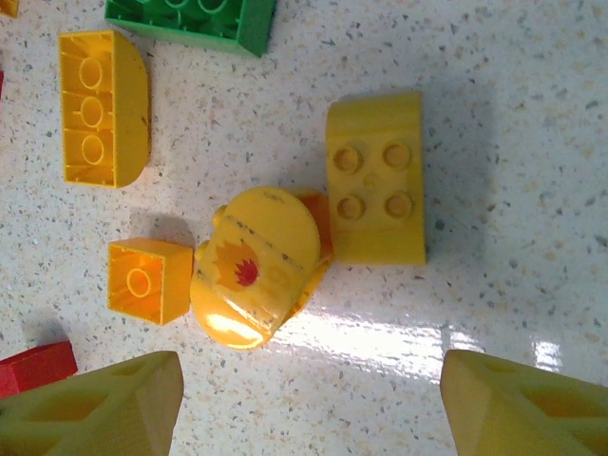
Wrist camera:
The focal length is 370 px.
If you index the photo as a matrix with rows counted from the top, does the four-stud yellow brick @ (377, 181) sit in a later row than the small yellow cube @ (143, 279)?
No.

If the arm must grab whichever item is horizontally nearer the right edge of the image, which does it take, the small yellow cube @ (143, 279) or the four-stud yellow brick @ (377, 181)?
The four-stud yellow brick.

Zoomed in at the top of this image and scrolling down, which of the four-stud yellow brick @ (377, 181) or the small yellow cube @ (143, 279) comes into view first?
The four-stud yellow brick.

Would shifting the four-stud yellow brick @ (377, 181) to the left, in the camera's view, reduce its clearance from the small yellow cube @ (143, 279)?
Yes.

